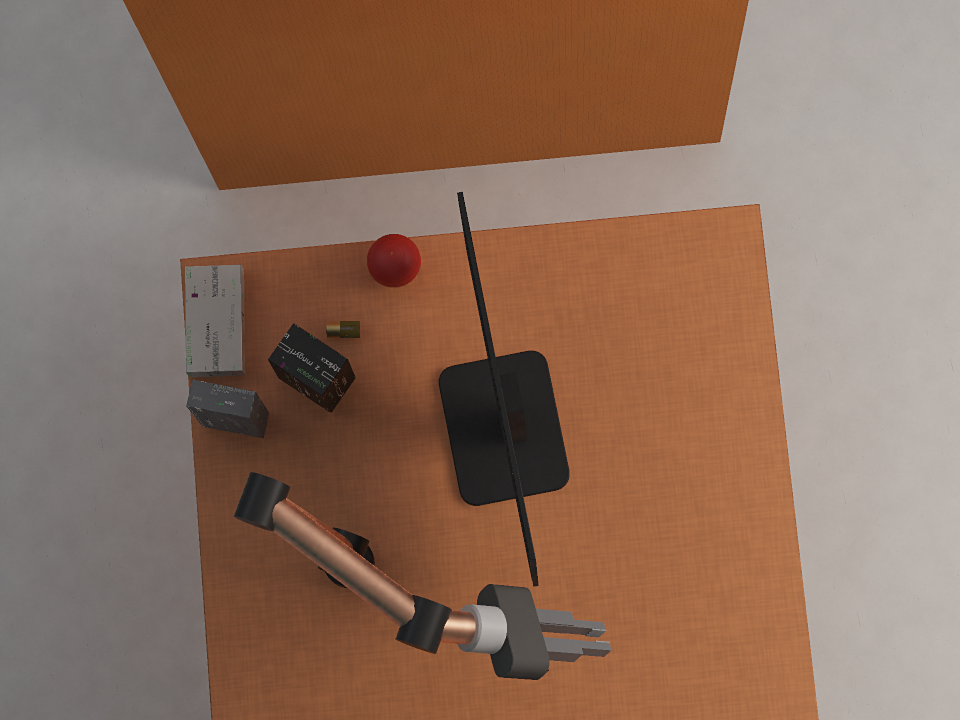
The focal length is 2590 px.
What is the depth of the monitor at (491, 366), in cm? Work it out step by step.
Physical size ≈ 58.0 cm
Edge pixels: (457, 193), (535, 586)
Apparent size = sqrt((535 - 457)^2 + (586 - 193)^2) = 401 px
Distance = focal length * physical size / apparent size = 2590 * 58.0 / 401 = 374.6 cm
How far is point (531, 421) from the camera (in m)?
3.94
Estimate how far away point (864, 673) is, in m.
4.55
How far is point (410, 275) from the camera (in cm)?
395.0
